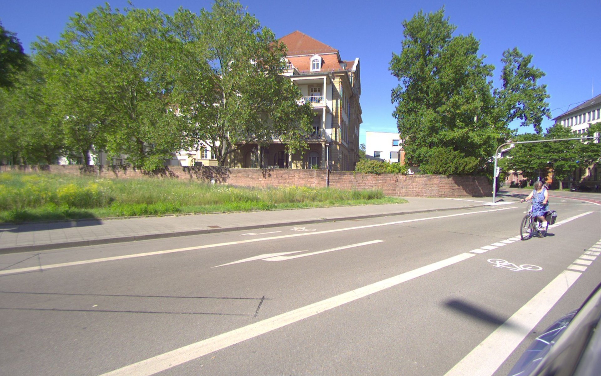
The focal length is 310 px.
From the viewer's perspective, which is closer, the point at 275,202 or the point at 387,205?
the point at 275,202

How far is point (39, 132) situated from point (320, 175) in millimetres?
32686

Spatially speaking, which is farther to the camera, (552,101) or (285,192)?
(552,101)

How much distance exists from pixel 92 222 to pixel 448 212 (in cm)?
1640

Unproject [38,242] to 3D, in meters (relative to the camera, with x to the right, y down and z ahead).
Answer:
(-5.72, 1.24, 6.90)

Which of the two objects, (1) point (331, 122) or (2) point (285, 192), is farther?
(1) point (331, 122)

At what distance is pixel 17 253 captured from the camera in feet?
20.8

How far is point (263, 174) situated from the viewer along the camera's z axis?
103 ft

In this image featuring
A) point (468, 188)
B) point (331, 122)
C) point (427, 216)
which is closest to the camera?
point (427, 216)

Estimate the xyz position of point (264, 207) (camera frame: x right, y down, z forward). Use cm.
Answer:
(-144, 103, 1418)

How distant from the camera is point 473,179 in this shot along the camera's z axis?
34.1 meters

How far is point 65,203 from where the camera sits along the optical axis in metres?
10.4

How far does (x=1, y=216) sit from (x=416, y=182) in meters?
30.0

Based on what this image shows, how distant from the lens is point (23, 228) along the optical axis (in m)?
8.14

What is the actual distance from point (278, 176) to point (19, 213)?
74.8 feet

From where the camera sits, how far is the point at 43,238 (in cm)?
723

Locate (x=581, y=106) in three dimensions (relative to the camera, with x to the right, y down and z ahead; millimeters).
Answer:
(70450, -18489, 76794)

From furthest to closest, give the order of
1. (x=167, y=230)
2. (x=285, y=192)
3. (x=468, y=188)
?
(x=468, y=188), (x=285, y=192), (x=167, y=230)

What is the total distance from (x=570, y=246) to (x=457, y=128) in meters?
28.1

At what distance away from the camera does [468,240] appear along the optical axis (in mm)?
8498

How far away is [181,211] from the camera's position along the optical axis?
11.8m

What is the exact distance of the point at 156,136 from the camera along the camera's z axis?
28.0m

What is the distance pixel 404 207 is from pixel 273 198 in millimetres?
7452
